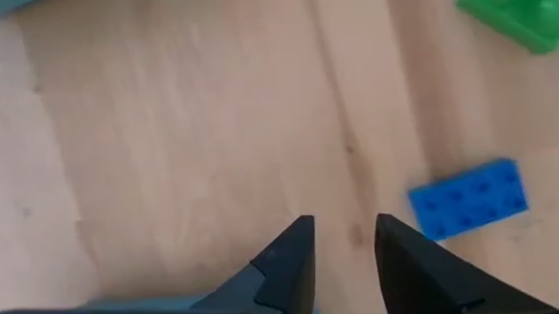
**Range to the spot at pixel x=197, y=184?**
25.3 centimetres

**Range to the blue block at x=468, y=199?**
21.2 centimetres

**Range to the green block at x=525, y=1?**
19.5 centimetres

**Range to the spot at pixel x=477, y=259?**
23.3 centimetres

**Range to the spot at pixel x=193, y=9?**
24.5 centimetres

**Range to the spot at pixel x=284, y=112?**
24.2 centimetres

